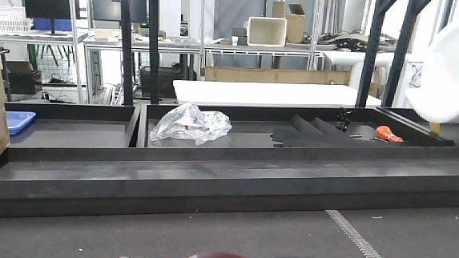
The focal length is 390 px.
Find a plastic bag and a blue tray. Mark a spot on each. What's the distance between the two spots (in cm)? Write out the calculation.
Plastic bag: pixel (185, 122), depth: about 148.8 cm
Blue tray: pixel (19, 119), depth: about 148.0 cm
Difference across the image: about 61.7 cm
Depth difference = 148.8 - 148.0 = 0.8 cm
Total distance = sqrt(difference across the image^2 + depth difference^2) = sqrt(61.7^2 + 0.8^2) = 61.7 cm
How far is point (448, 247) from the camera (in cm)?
72.8
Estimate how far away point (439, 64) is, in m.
1.474
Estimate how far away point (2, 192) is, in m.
0.740
